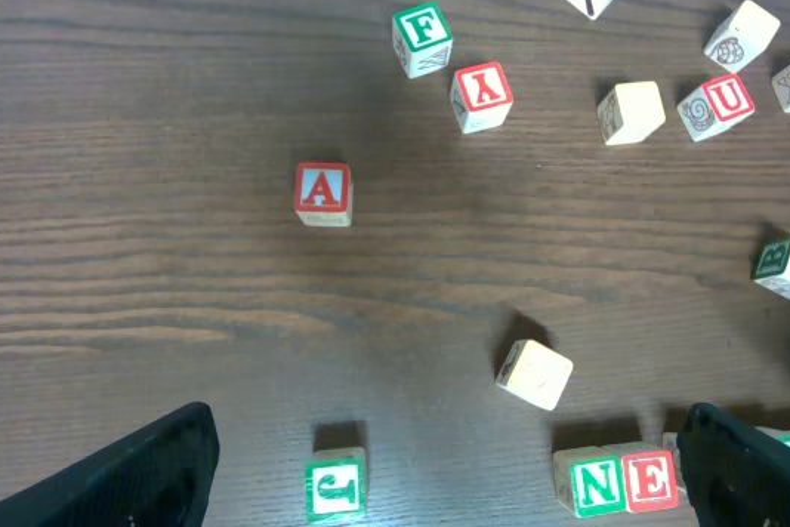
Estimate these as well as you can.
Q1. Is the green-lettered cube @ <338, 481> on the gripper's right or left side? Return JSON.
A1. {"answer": "left"}

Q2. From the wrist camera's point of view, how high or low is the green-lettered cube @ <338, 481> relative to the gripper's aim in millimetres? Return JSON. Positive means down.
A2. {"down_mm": 139}

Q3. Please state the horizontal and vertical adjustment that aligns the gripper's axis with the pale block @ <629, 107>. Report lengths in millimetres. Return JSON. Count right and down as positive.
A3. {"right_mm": 120, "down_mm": -25}

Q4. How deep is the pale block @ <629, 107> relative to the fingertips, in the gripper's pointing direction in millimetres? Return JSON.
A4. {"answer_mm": 250}

